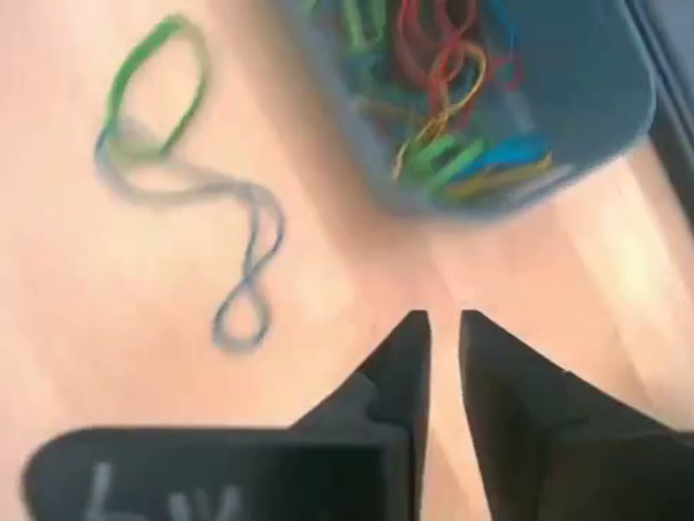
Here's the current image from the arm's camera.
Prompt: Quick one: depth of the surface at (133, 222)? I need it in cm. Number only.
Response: 22.8

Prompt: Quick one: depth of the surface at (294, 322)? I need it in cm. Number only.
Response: 24.3

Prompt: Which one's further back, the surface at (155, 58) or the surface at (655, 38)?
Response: surface at (655, 38)

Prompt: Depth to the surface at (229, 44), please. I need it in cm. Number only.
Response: 24.9

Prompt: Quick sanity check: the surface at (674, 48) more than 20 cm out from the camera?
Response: yes

